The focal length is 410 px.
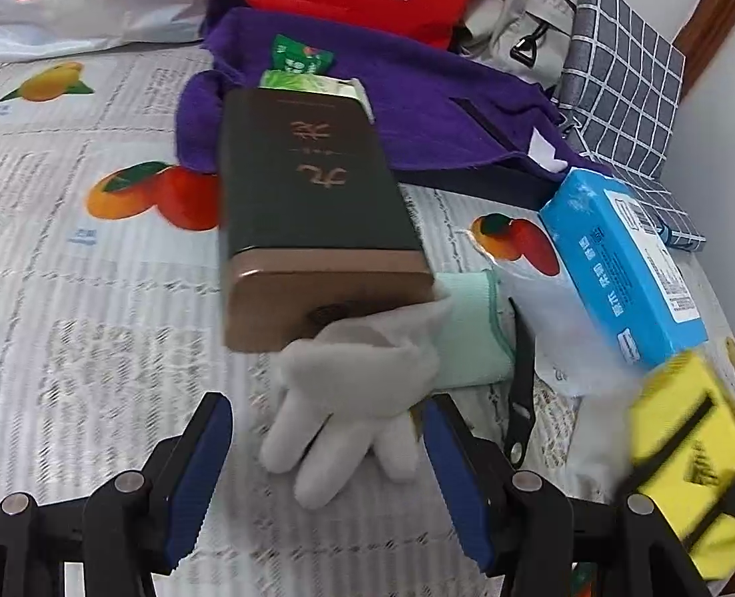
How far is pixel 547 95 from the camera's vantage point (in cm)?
43.0

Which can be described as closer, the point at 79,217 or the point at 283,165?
the point at 283,165

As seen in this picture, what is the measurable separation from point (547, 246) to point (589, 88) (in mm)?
236

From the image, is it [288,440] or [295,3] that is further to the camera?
[295,3]

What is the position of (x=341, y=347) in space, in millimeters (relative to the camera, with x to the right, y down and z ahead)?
(-9, 17, 141)

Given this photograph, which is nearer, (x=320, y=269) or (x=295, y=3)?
(x=320, y=269)

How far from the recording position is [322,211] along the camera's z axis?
15.2 centimetres

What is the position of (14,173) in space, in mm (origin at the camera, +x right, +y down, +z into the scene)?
(-219, -80, 177)

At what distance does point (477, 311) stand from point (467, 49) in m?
0.377

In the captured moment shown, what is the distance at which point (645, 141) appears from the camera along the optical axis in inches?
17.80

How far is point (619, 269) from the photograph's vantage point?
24.5 cm

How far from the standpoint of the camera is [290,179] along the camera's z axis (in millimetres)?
156

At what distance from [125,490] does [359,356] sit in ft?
0.300

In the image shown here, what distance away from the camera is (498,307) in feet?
0.779

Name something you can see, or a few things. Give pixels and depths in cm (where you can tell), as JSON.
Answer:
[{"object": "purple cloth", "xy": [401, 101], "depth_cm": 34.3}, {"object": "fruit-print tablecloth", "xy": [21, 261], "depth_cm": 15.4}, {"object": "pouch", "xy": [695, 455]}, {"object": "mint cloth", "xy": [468, 335], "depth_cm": 22.5}, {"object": "dark green box", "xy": [315, 208], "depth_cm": 15.1}, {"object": "white glove", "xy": [348, 401], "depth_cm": 14.4}]

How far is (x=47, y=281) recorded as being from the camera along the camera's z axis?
156 mm

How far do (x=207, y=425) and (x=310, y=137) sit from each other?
133mm

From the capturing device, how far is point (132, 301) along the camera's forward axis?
0.555 ft
